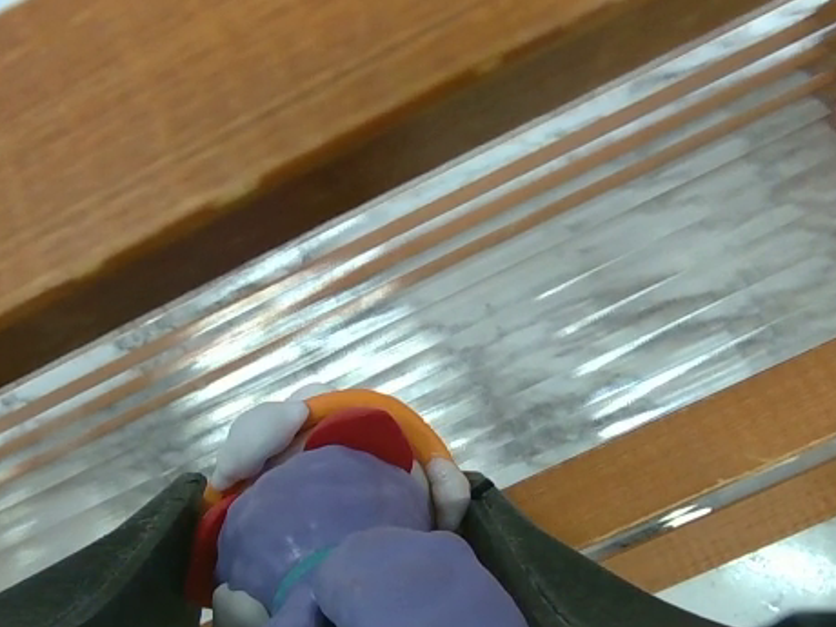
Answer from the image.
Q1. Current distance from fingertips to the small purple plastic figurine at x=335, y=564?
A1. About 2.3 inches.

